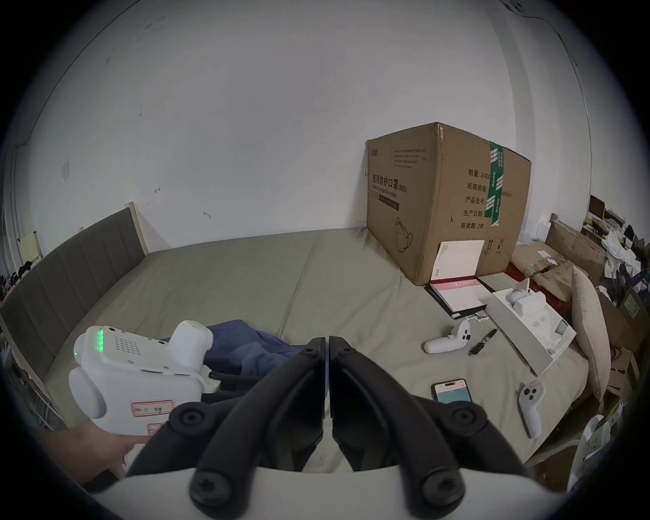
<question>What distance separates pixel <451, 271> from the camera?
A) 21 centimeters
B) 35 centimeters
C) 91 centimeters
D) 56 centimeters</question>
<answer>D</answer>
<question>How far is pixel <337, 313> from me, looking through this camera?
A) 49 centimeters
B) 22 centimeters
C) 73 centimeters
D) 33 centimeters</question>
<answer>A</answer>
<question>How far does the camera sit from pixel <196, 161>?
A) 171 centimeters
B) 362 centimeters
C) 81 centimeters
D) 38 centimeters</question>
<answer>C</answer>
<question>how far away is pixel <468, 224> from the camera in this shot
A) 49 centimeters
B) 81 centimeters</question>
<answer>A</answer>
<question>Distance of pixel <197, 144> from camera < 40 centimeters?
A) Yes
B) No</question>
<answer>B</answer>
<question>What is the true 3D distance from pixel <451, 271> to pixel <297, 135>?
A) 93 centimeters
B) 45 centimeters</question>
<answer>A</answer>
